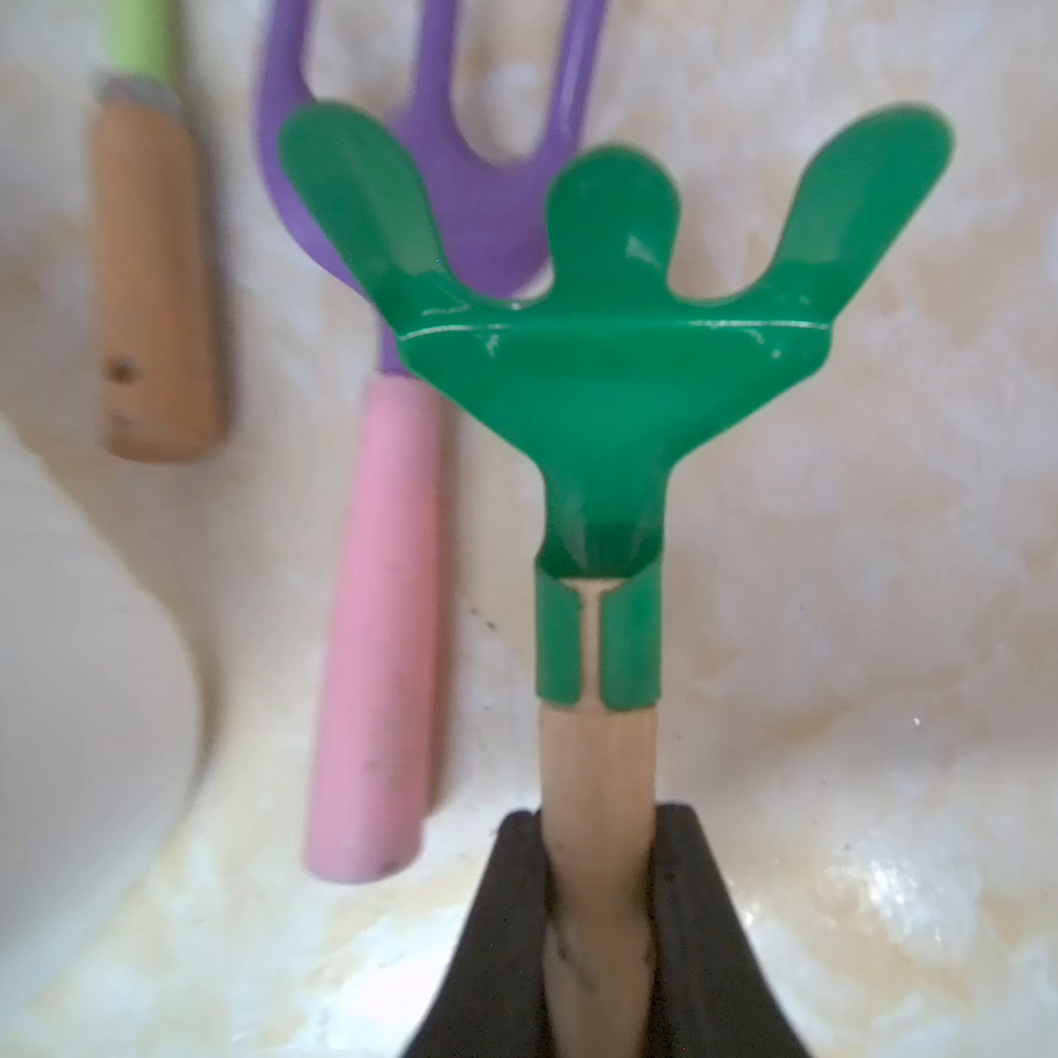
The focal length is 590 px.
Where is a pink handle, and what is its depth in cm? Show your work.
Position in the image: (372, 769)
Edges: (330, 624), (436, 636)
Apparent span = √((436 - 330)² + (636 - 624)²) = 107 px
Actual span ≈ 2.4 cm
Distance from the camera = focal length × actual span / apparent span = 590 × 2.4 / 107 = 13.2 cm
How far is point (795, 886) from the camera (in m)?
0.138
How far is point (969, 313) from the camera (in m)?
0.144
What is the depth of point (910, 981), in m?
0.135
